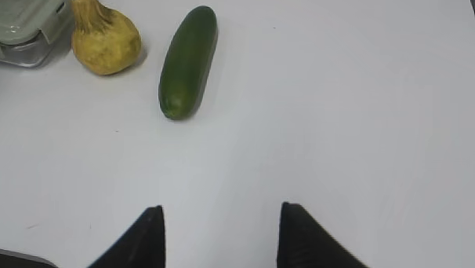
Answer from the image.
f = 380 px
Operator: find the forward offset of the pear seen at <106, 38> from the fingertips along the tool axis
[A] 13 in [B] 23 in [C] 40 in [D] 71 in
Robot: [A]
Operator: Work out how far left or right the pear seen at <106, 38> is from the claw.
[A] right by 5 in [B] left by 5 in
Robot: [B]
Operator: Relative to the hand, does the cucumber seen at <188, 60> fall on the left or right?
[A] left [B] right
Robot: [A]
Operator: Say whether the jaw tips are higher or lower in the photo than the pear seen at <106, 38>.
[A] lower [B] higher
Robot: [A]
